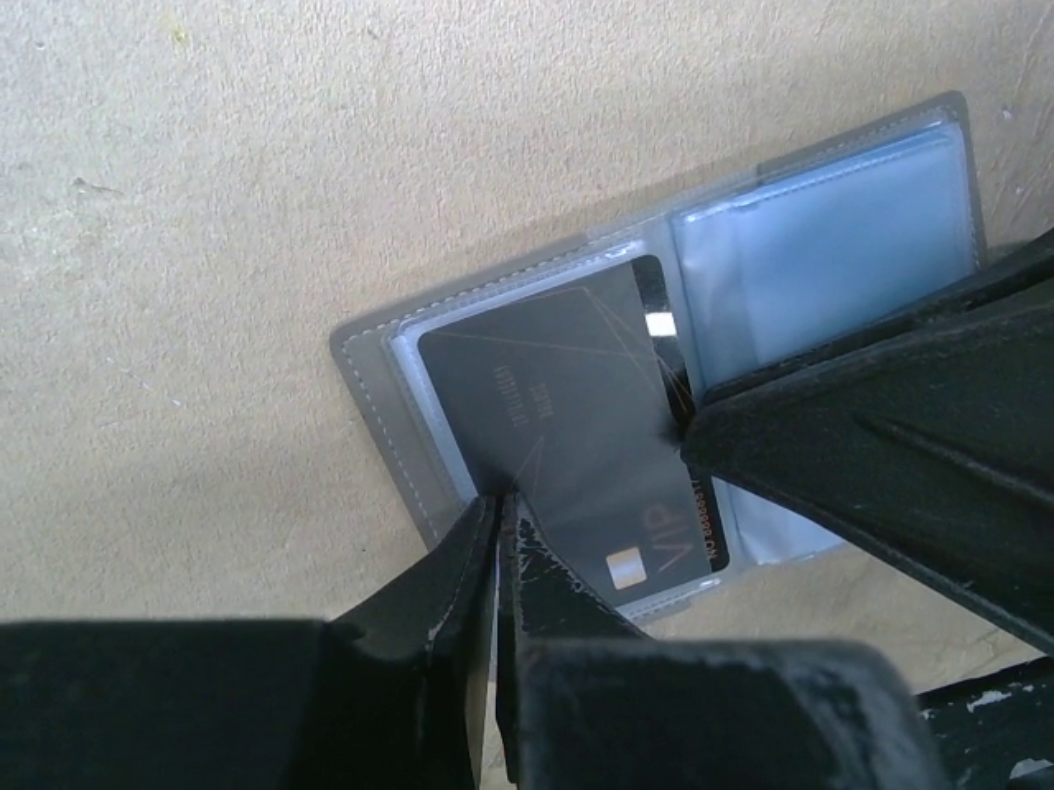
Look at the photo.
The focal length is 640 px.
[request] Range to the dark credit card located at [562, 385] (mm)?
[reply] approximately 147mm
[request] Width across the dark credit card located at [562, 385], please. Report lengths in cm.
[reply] approximately 5.4cm
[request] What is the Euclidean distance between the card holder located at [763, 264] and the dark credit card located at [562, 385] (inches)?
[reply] approximately 2.2in
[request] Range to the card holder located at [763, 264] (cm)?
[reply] approximately 14.9cm
